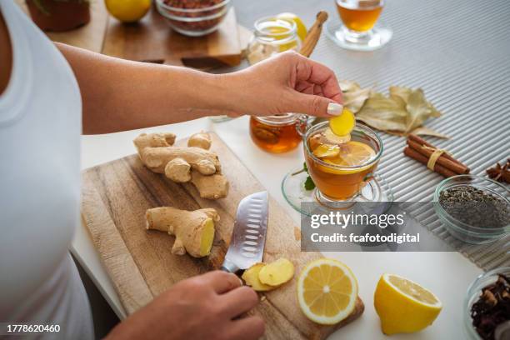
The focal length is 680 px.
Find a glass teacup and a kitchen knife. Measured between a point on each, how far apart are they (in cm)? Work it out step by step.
Glass teacup: at (342, 165), depth ≈ 73.4 cm
Kitchen knife: at (247, 233), depth ≈ 74.0 cm
Offset across the image ≈ 12.6 cm
Depth offset = 74.0 − 73.4 = 0.6 cm
Straight-line distance = √(offset across the image² + depth offset²) = √(12.6² + 0.6²) = 12.6 cm
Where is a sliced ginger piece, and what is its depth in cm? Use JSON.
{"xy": [185, 228], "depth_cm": 72.2}
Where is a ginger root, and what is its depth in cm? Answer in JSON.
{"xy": [184, 162], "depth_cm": 79.2}
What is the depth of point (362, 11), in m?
1.031
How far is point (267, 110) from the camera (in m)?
0.784
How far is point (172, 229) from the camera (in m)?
0.736
